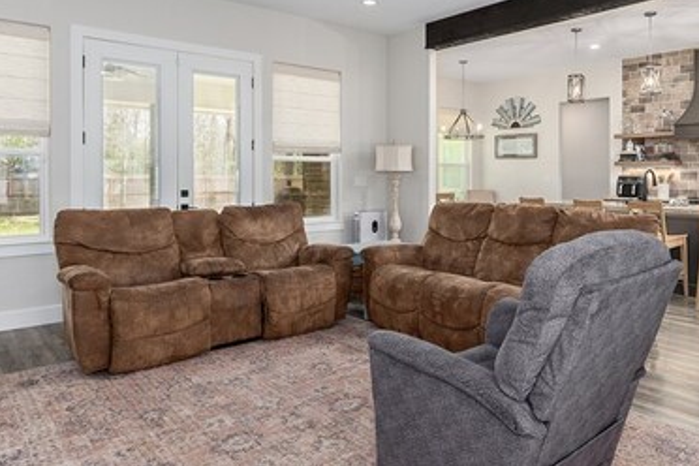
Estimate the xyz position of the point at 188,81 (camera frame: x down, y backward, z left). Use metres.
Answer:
(-1.45, -5.54, 1.48)

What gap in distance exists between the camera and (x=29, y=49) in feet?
15.9

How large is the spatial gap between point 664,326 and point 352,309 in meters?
2.64

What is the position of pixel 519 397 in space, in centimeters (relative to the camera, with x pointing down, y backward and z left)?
(47, -161, -50)

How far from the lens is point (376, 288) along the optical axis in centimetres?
441

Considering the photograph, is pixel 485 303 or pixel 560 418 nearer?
pixel 560 418

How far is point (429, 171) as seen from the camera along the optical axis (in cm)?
628

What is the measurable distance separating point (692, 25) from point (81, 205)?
21.0 feet

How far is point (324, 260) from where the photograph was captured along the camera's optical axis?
4683 millimetres

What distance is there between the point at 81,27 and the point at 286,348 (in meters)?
3.23

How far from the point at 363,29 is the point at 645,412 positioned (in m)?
5.12

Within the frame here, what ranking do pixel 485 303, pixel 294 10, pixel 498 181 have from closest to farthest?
pixel 485 303 → pixel 294 10 → pixel 498 181

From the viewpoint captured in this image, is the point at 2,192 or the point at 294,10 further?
the point at 294,10

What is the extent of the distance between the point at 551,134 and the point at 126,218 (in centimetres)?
663

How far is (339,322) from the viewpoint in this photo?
4.75 meters

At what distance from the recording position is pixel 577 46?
6871 millimetres

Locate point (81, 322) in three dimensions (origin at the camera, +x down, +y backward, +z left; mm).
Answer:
(501, -3676, 1528)

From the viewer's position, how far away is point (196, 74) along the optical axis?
559 cm

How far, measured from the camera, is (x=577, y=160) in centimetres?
840

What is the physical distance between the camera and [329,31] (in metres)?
6.27

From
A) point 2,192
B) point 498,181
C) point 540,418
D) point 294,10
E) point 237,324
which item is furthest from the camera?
point 498,181

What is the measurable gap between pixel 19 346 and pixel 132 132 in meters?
1.92

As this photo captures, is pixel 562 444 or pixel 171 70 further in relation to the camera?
pixel 171 70
